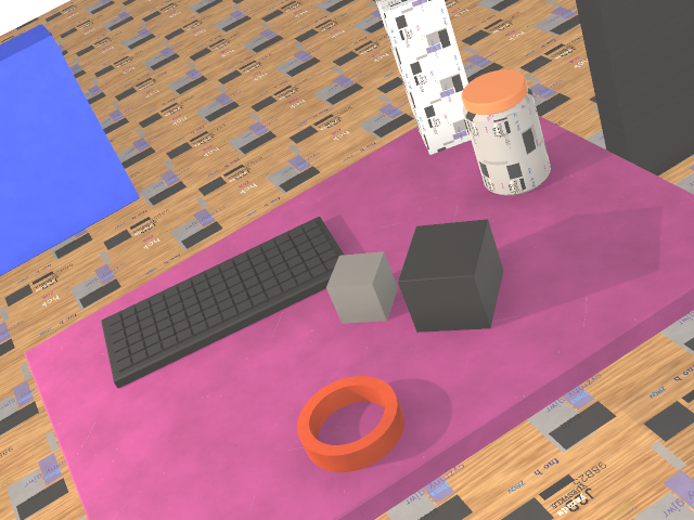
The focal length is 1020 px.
The distance between the lens and the jar at (505, 132) is 114.5 cm.
Looking at the box at (451, 276) and the keyboard at (219, 301), what sits nearer the lens is the box.
The picture puts point (17, 470) at a depth of 250.5 cm.
Between point (26, 397) and the block at (362, 287), the one more in the foreground is the block at (362, 287).
Between point (635, 62) and point (358, 443), the one more in the foreground is point (358, 443).
Point (425, 76) is at a depth of 126.8 cm.
Between point (628, 166) and point (7, 452), the object deeper in the scene is point (7, 452).
The vector from the block at (362, 287) to the keyboard at (219, 301) has a length of 20.7 cm.
